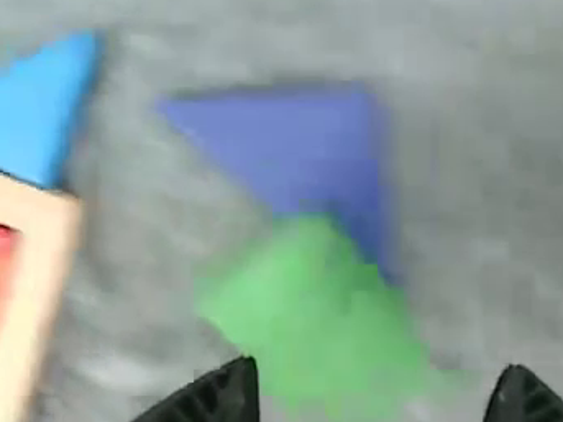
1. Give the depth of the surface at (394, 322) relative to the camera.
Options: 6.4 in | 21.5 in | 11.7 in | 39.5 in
6.4 in
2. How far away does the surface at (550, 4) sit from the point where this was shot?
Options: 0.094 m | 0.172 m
0.172 m
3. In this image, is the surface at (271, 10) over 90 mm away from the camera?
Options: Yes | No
Yes
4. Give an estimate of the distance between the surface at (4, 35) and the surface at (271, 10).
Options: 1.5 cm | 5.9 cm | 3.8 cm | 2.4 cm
5.9 cm
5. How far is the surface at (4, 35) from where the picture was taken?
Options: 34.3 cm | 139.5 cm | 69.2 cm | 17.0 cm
17.0 cm
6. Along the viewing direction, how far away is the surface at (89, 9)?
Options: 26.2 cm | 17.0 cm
17.0 cm
